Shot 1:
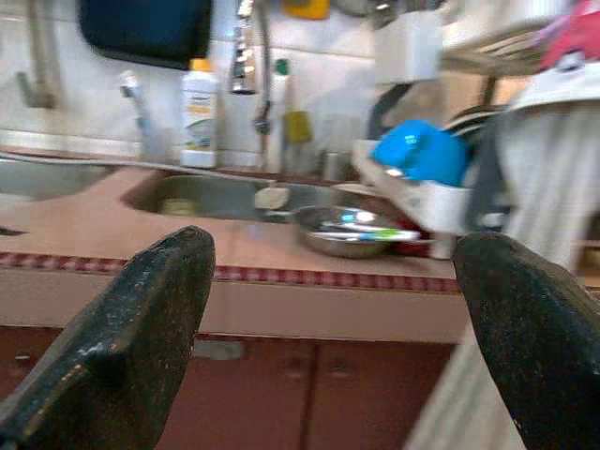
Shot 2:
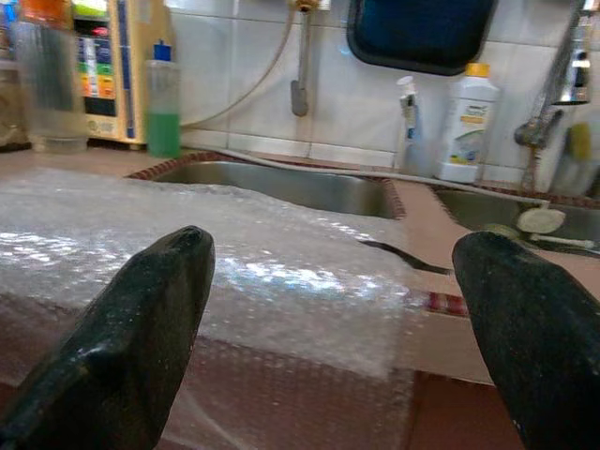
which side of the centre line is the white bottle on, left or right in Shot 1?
Left
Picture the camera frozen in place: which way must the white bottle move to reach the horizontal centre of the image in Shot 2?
Left
